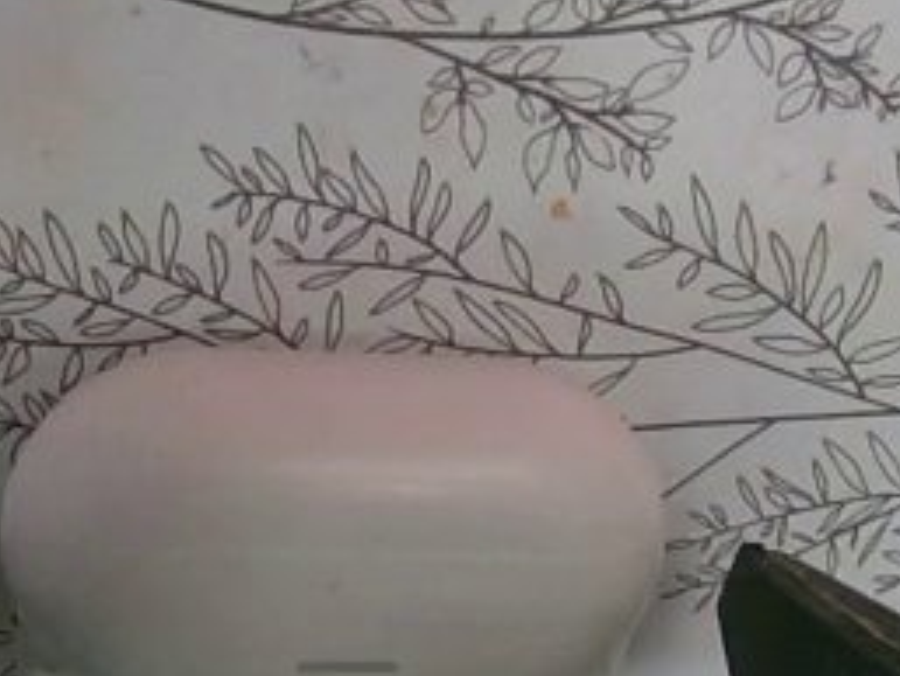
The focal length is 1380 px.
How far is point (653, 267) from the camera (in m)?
0.149
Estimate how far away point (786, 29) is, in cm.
14.1
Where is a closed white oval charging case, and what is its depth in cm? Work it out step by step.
Pixel: (330, 527)
Endpoints: (1, 522), (662, 551)
Apparent size = sqrt((662 - 1)^2 + (551 - 522)^2) = 662 px
True size: about 6.6 cm
Distance = focal length * true size / apparent size = 1380 * 6.6 / 662 = 13.8 cm
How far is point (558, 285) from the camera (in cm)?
14.9
